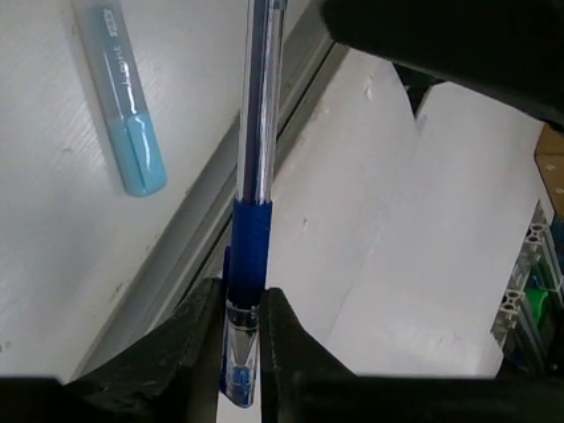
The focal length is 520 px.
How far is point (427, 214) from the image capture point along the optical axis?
0.56 m

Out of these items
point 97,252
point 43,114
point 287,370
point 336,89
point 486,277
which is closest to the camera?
point 287,370

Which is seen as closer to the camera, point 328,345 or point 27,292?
point 27,292

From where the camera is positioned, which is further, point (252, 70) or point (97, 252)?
point (97, 252)

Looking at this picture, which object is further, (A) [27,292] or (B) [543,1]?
(A) [27,292]

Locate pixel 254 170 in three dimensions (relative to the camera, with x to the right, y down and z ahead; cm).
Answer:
(-0.7, -1.0, 13.1)

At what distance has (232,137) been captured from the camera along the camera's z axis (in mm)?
346

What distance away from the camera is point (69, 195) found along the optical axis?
0.869 feet

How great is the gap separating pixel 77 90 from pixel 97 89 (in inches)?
0.42

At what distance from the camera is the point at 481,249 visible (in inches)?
27.08

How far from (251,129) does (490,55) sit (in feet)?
0.24

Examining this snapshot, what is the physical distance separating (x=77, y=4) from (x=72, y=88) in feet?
0.13

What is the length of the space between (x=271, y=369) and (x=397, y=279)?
0.47 metres

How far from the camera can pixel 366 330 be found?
1.641 ft

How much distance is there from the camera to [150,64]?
0.29m

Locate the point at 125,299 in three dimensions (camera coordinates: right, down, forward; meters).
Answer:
(-0.091, 0.051, 0.297)

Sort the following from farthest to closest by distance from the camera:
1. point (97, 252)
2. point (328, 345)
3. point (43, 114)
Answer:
point (328, 345), point (97, 252), point (43, 114)

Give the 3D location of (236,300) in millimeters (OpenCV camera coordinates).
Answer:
(-13, 25, 144)

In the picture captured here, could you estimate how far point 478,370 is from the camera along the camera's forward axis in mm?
742

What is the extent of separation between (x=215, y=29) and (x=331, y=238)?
0.622 ft

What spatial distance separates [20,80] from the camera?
0.790 feet

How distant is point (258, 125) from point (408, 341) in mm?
490

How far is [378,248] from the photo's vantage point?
49.8 centimetres
